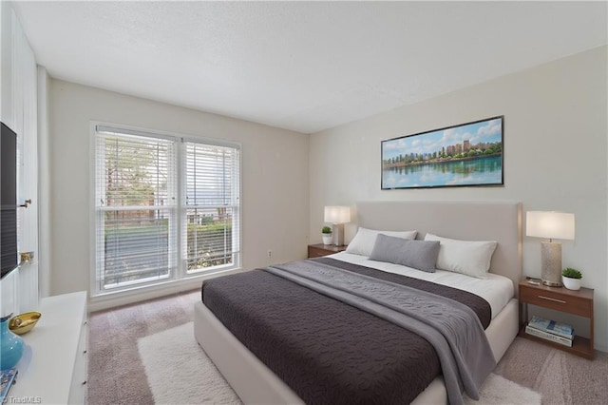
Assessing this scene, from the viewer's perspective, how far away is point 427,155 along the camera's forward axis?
3.40 m

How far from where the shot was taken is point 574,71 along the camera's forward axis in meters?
2.39

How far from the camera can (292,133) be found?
4902 millimetres

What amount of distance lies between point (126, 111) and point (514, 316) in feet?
15.1

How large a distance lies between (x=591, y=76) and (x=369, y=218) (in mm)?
2582

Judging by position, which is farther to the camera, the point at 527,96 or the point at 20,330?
the point at 527,96

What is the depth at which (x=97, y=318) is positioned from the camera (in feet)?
9.56

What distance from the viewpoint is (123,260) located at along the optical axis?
327 cm

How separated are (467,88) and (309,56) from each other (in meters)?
1.92

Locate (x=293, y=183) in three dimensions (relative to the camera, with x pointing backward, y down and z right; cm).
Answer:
(-489, -35, -20)

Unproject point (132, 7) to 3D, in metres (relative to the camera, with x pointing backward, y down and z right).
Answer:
(-1.81, -1.31, -1.15)

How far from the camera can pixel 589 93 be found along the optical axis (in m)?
2.33

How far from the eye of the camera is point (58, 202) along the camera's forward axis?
2883 millimetres

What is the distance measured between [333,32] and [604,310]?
320 cm

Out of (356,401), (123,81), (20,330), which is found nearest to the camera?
(356,401)

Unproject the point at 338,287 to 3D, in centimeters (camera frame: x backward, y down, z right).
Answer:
(-221, 70, 28)

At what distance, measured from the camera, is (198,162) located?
3840mm

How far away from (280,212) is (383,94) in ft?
8.14

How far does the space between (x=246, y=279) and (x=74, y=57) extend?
2545 mm

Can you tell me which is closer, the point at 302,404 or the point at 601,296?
the point at 302,404

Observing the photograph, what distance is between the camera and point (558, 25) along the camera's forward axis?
1.99m

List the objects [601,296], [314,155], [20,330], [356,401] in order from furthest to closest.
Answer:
[314,155] → [601,296] → [20,330] → [356,401]

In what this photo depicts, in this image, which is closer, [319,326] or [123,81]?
[319,326]
